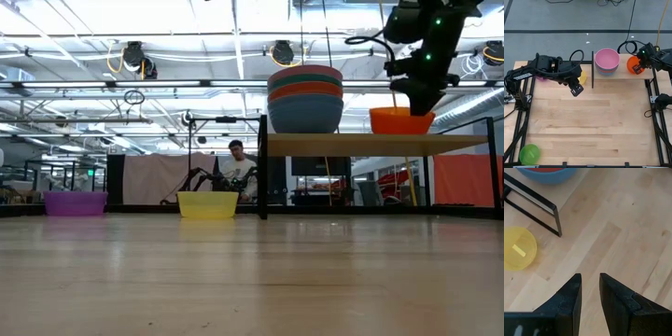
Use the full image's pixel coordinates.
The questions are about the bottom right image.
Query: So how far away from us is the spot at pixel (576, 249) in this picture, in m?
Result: 0.442m
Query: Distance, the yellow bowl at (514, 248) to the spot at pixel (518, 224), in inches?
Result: 2.9in
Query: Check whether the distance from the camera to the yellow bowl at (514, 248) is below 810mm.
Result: yes
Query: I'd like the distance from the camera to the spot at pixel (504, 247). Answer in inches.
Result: 16.2in
